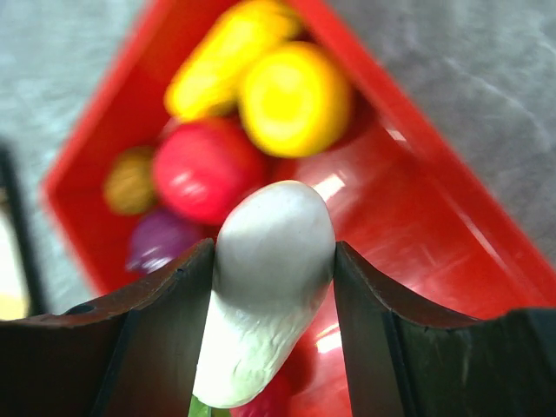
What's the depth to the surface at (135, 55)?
About 24.2 centimetres.

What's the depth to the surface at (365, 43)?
About 24.2 centimetres.

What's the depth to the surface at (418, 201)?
About 23.9 centimetres.

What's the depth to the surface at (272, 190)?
About 14.3 centimetres.

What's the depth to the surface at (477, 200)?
About 15.7 centimetres.

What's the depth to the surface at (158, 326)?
About 8.5 centimetres.

